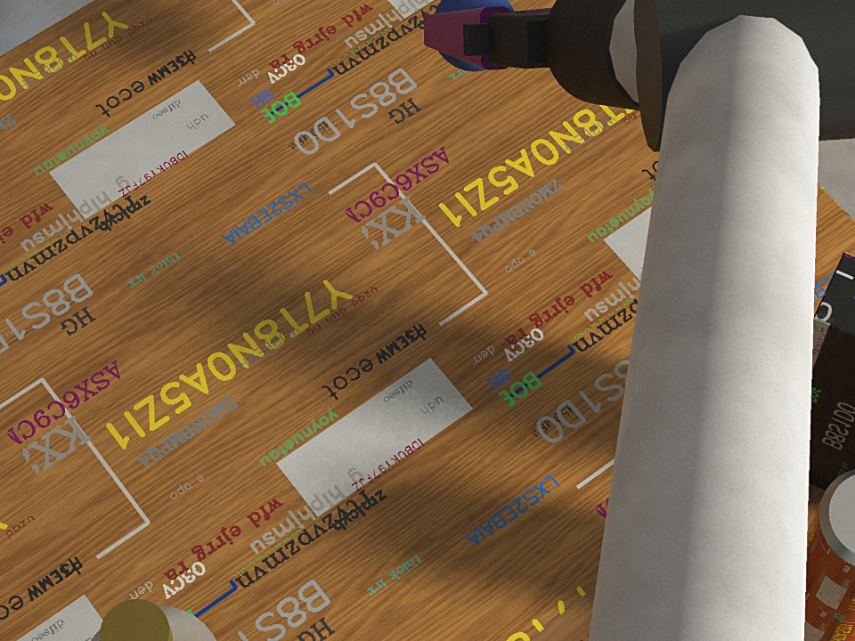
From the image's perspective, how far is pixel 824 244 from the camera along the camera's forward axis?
1230 millimetres

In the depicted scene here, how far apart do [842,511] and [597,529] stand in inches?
6.95

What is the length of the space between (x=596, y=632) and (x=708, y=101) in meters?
0.277

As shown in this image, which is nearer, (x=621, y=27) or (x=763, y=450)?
(x=763, y=450)

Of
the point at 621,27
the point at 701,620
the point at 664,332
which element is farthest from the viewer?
the point at 621,27

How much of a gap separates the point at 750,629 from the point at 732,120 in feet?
0.873

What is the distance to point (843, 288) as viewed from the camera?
3.331 ft

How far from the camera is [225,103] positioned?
127.4cm

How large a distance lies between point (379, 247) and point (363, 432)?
11.6 centimetres

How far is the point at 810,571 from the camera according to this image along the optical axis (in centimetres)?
105.2

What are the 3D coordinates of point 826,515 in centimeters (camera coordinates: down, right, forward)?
(9.3, 19.0, 101.4)

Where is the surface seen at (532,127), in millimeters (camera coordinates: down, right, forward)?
(-114, 62, 1266)

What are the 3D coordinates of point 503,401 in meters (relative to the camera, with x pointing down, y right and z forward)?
(0.045, 0.042, 1.187)

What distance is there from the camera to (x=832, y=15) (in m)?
0.853

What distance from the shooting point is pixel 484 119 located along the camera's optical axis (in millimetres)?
1268

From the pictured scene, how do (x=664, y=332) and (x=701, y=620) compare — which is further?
(x=664, y=332)

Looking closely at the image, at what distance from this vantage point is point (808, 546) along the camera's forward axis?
3.435 ft

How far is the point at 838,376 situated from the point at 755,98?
281mm

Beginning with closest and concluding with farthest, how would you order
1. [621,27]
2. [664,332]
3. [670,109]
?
[664,332] < [670,109] < [621,27]

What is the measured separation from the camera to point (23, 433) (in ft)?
3.871

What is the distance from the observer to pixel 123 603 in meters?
0.924

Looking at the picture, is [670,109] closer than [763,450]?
No

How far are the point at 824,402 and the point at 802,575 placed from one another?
1.561ft
